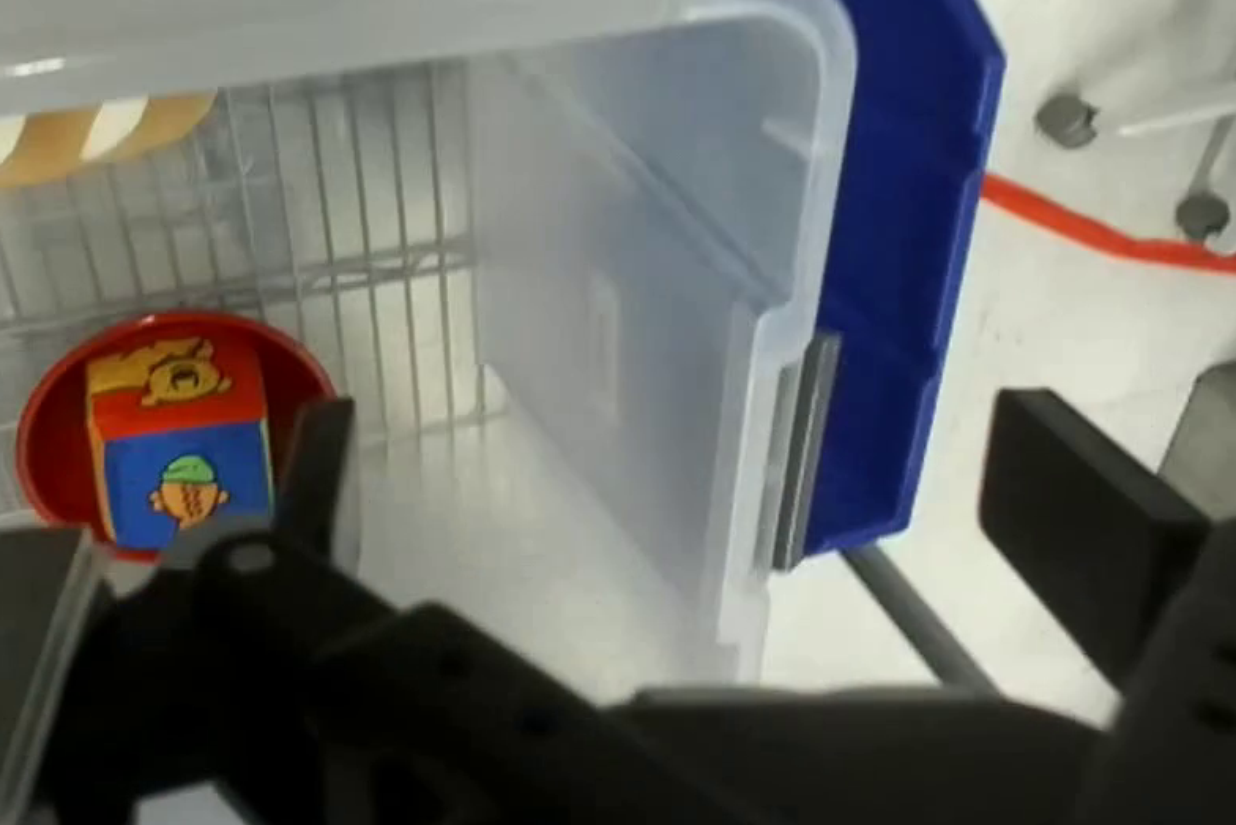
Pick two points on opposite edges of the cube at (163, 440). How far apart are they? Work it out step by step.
Real size ≈ 7.7 cm
Edge pixels: (93, 449), (267, 427)
Size in the image = √((267 - 93)² + (449 - 427)²) = 175 px
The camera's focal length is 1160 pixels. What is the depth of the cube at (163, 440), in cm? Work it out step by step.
Distance = focal length · real size / size in the image = 1160 · 7.7 / 175 = 51.0 cm
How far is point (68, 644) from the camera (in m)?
0.101
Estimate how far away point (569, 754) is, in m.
0.080
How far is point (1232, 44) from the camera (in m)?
1.593
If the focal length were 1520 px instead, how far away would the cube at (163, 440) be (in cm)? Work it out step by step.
Distance = focal length · real size / size in the image = 1520 · 7.7 / 175 = 66.9 cm
